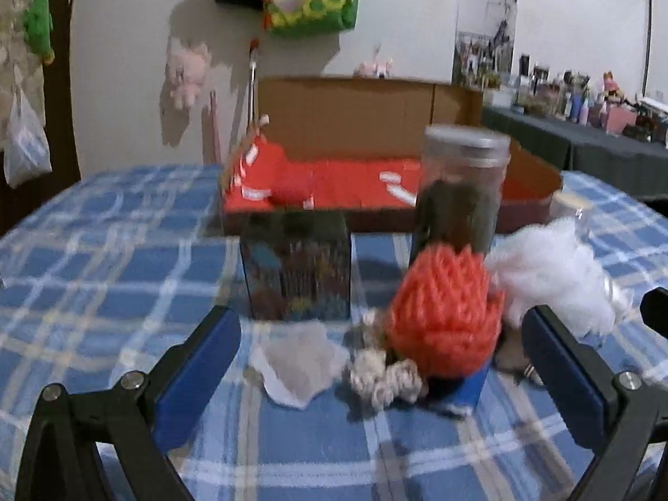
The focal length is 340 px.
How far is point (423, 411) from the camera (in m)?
0.16
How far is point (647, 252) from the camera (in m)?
0.33
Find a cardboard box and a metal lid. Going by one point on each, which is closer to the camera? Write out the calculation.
Cardboard box: pixel (352, 119), depth: about 52.9 cm
Metal lid: pixel (479, 147), depth: about 19.1 cm
Compare the depths: 19.1 < 52.9
Closer: metal lid
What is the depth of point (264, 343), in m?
0.19
